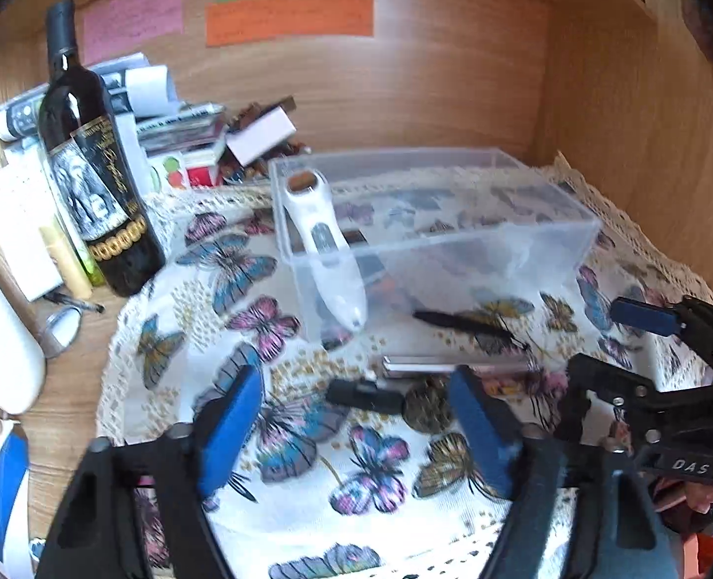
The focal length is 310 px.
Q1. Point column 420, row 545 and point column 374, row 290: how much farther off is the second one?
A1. 7.4 cm

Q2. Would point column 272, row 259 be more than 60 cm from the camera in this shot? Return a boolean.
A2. false

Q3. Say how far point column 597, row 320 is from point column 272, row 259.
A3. 30.0 cm

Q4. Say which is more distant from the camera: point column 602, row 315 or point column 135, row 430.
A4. point column 602, row 315

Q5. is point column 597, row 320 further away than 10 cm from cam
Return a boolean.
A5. true

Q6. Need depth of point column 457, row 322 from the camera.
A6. 20.3 cm

